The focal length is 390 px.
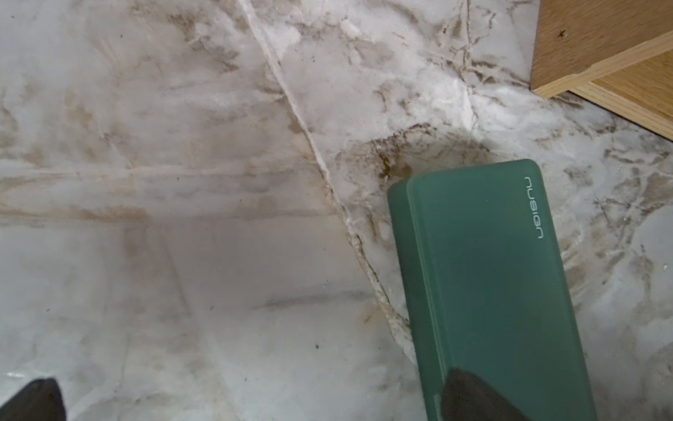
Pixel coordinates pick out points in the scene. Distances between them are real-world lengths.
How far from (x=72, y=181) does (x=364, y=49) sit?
0.497 feet

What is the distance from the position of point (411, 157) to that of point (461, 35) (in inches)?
3.01

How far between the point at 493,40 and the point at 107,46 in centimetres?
20.8

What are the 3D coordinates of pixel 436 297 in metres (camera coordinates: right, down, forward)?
(0.038, 0.032, 0.179)

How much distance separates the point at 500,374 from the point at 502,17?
17.9 centimetres

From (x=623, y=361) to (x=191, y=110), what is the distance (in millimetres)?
258

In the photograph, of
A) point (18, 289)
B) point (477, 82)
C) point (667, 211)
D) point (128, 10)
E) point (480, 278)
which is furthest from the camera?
point (667, 211)

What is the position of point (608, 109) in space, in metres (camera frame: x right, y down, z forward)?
(0.147, -0.055, 0.254)

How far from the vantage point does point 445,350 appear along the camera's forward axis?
0.18 metres

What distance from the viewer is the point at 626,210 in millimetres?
269

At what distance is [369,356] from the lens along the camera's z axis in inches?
7.57

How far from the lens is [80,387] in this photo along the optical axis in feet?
0.46

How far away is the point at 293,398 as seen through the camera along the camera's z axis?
0.18m

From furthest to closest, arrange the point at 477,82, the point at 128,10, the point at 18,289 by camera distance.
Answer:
the point at 477,82 → the point at 128,10 → the point at 18,289

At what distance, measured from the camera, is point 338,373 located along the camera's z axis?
185 mm

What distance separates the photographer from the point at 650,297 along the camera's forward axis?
0.27 meters

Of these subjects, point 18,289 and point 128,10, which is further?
point 128,10

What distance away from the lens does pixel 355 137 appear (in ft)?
0.65

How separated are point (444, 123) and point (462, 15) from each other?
6.3 cm

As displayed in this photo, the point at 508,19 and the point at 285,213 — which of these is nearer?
the point at 285,213

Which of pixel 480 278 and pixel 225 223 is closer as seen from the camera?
pixel 225 223

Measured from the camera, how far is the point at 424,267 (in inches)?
7.10

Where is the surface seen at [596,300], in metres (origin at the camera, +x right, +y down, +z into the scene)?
(0.135, 0.043, 0.253)
